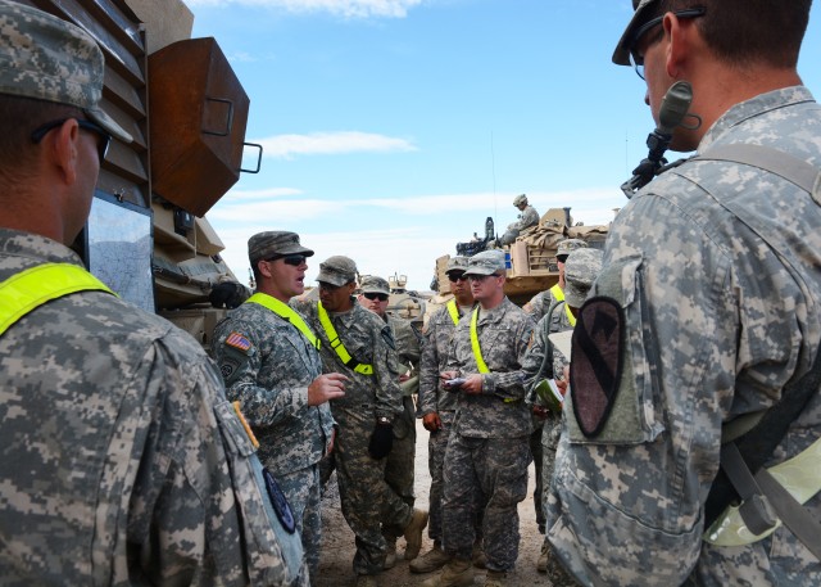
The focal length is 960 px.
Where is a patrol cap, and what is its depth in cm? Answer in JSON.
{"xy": [275, 245], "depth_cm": 323.6}
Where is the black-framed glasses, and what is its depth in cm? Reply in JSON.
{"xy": [81, 125], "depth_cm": 166.2}
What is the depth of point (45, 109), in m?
1.629
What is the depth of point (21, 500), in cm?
157.0
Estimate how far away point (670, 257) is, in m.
1.666
